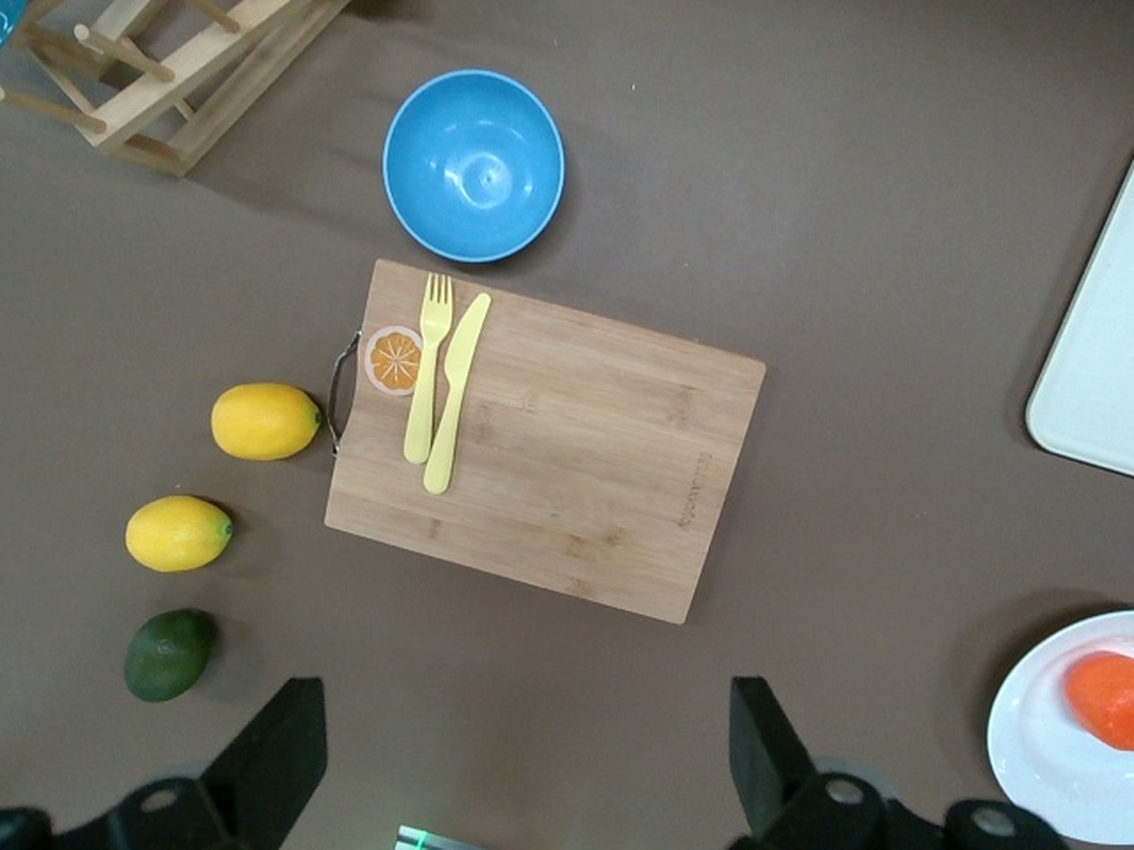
Q: From this photo, how wide is the orange @ column 392, row 358?
A: about 1.8 inches
Q: From this photo, how wide is the blue bowl @ column 473, row 146?
A: about 5.3 inches
Q: Tell me the distance from the viewpoint to the blue bowl @ column 473, row 146.
A: about 21.1 inches
